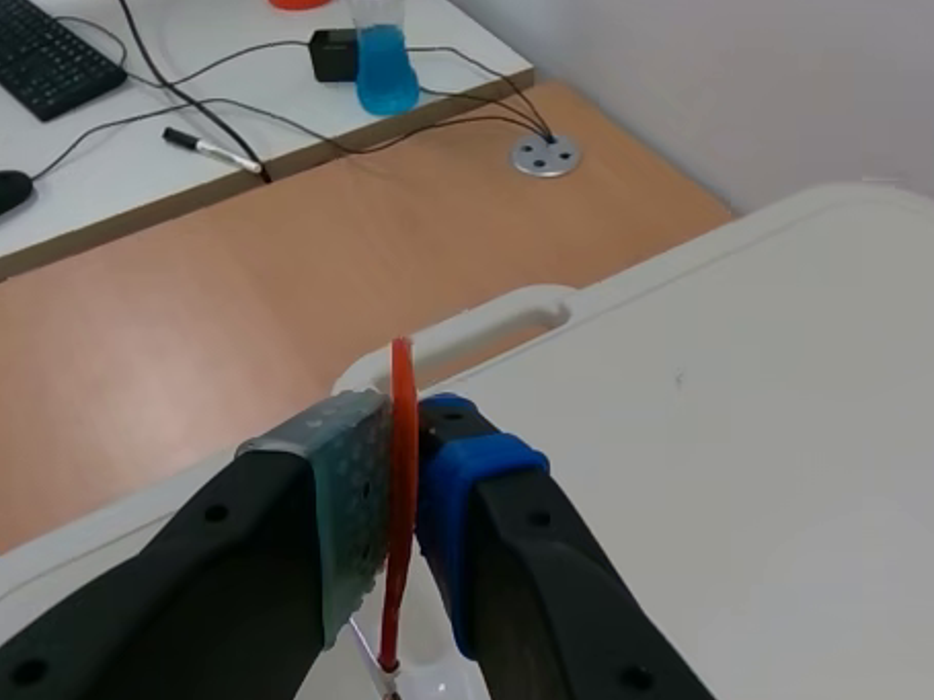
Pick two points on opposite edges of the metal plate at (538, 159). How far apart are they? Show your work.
Physical size ≈ 7.1 cm
Edge pixels: (512, 157), (579, 157)
Size in the image = 579 - 512 = 67 px
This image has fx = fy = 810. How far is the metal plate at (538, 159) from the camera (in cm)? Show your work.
Distance from the camera = focal length × physical size / size in the image = 810 × 7.1 / 67 = 85.8 cm
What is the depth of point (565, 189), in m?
0.81
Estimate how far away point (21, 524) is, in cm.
59.6
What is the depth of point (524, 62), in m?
0.95
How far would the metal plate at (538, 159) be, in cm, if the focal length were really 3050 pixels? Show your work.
Distance from the camera = focal length × physical size / size in the image = 3050 × 7.1 / 67 = 323.2 cm
